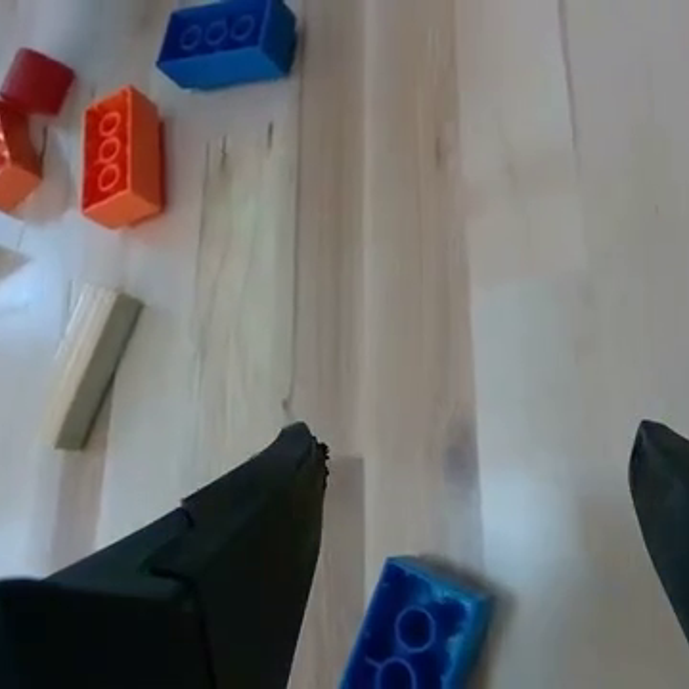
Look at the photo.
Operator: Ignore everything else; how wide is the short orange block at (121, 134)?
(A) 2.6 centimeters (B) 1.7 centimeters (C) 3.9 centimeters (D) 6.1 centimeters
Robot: C
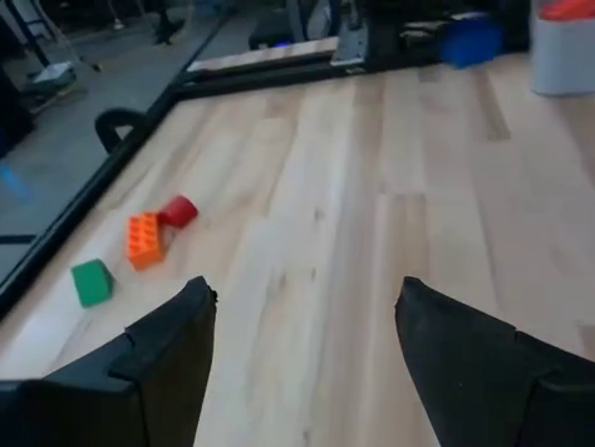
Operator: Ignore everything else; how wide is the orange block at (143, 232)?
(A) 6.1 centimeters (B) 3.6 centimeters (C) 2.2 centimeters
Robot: B
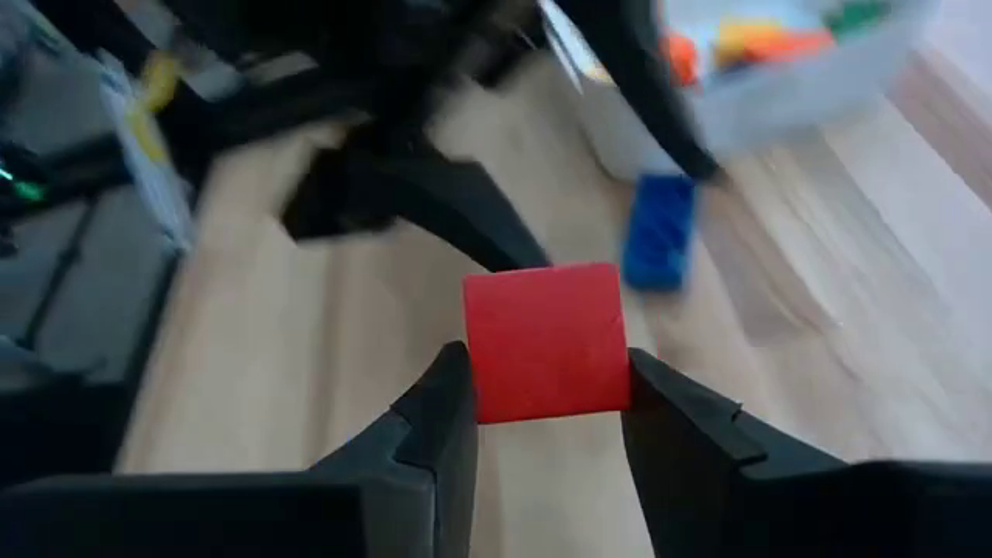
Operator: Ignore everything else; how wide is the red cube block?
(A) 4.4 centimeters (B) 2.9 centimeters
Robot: B
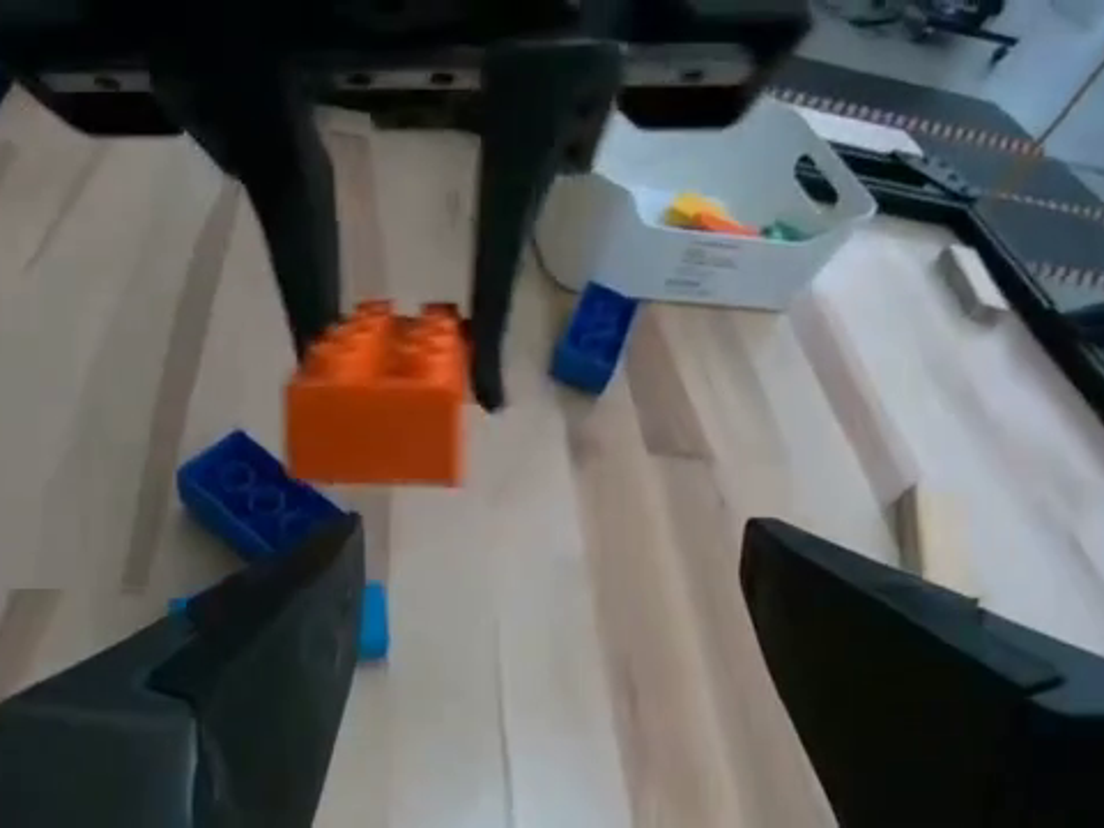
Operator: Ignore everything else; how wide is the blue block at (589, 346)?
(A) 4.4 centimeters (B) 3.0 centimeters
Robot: B
